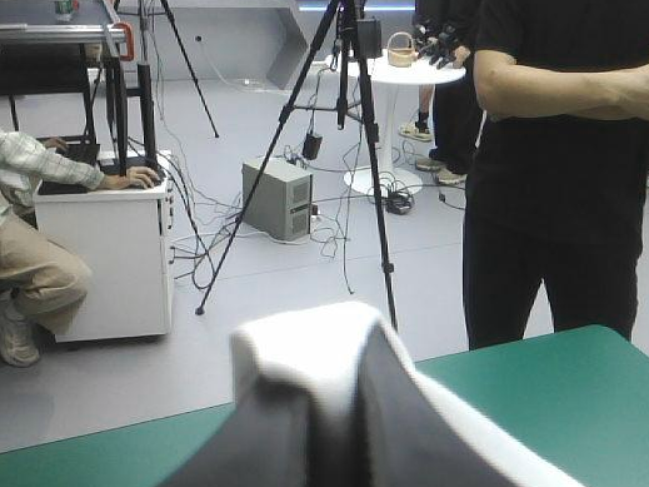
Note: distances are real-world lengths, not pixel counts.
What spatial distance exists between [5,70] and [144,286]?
1097mm

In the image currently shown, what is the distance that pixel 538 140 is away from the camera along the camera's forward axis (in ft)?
4.063

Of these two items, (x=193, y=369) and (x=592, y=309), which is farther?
(x=193, y=369)

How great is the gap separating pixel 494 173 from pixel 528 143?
110mm

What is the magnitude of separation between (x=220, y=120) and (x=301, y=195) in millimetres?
1949

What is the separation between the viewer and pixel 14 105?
3377mm

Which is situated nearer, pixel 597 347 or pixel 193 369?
pixel 597 347

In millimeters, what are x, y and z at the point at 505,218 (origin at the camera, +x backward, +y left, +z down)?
(-1355, -398, -55)

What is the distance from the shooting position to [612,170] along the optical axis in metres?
1.222

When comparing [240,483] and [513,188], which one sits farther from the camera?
[513,188]

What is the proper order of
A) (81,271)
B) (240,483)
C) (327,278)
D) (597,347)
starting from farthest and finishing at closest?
(327,278)
(81,271)
(597,347)
(240,483)

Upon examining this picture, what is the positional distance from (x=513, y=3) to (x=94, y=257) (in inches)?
61.57

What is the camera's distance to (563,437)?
2.848 ft

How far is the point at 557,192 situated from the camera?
50.03 inches

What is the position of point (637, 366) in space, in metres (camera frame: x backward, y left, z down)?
(-1.008, -0.500, 0.195)

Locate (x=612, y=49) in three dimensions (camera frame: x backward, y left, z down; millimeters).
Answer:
(-1130, -534, -361)

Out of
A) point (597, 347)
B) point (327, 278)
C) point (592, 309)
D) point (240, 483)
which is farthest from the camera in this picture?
point (327, 278)

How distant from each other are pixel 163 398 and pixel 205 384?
5.57 inches

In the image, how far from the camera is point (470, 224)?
1454 millimetres

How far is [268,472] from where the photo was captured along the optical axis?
71mm

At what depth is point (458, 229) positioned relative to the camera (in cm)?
310.3

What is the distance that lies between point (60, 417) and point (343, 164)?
7.394 ft

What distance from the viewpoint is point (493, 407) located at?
91.2cm
